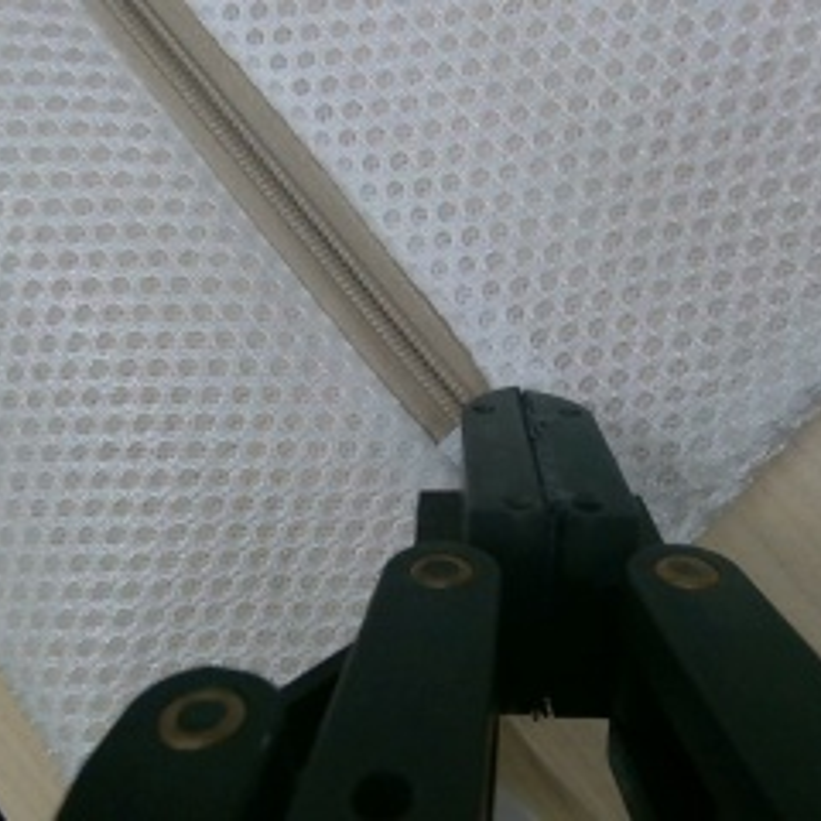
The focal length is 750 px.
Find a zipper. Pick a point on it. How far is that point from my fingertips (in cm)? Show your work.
Where the fingertips would meet: pixel (515, 453), depth ≈ 11.2 cm
Zipper: pixel (254, 152), depth ≈ 11.9 cm
Forward = object depth − fingertip depth = 11.9 − 11.2 = 0.7 cm
Right of the fingertips ≈ -4.1 cm
Down from the fingertips ≈ -4.8 cm
Straight-line distance = √(forward² + right² + down²) = √(0.7² + (-4.1)² + (-4.8)²) = 6.4 cm
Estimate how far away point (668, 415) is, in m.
0.102
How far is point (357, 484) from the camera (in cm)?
11.0
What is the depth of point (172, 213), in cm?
12.1
